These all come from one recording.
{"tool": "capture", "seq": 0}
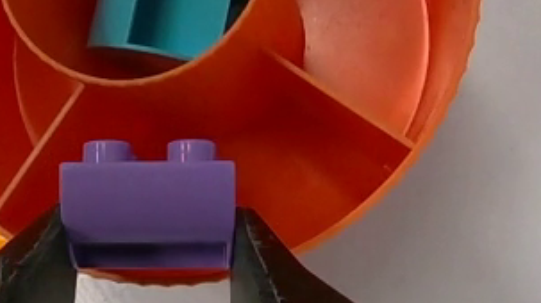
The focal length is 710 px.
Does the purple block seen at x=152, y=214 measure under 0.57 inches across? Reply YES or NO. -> NO
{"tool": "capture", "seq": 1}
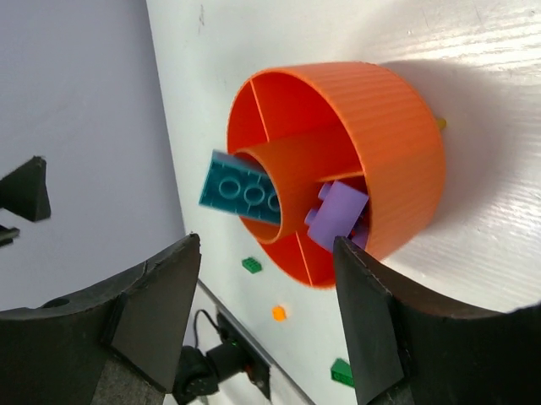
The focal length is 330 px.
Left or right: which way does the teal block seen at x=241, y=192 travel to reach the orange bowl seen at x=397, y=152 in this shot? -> right
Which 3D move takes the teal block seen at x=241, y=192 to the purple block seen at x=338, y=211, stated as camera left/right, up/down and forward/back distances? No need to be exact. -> 2 inches to the right, then 0 inches down, then 2 inches back
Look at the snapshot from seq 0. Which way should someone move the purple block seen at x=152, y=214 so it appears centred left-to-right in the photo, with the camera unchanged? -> right
